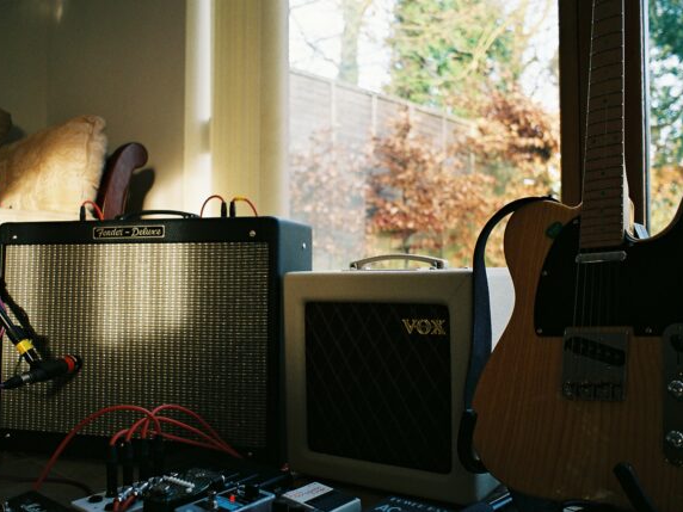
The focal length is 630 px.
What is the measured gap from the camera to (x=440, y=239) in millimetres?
2087

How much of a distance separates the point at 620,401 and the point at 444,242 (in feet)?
4.51

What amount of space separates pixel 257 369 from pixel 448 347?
319mm

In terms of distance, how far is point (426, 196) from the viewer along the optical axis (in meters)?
2.12

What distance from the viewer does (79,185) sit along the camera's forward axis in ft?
5.56

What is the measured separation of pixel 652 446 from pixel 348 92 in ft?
5.44

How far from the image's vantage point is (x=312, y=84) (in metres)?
2.03

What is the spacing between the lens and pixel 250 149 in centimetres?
167

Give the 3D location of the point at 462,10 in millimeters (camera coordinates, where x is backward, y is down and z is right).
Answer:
(-2040, -790, 389)

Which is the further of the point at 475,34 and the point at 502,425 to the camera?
the point at 475,34

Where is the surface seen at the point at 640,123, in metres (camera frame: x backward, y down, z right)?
(-1.19, -0.25, 0.56)

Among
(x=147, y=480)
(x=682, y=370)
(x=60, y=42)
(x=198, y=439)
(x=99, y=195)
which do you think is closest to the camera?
(x=682, y=370)

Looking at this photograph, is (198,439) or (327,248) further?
(327,248)

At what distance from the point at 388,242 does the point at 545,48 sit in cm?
77

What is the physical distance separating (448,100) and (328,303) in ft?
4.30

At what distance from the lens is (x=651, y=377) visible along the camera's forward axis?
2.31 ft

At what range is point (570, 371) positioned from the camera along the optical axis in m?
0.76

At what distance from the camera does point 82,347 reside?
111 cm

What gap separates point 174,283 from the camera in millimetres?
1070

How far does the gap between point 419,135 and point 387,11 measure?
1.41 feet

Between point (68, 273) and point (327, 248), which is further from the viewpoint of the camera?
point (327, 248)

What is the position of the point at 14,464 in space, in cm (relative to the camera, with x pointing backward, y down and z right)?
(-110, 37, -57)

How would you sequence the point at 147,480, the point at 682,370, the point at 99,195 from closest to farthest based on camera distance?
the point at 682,370 → the point at 147,480 → the point at 99,195
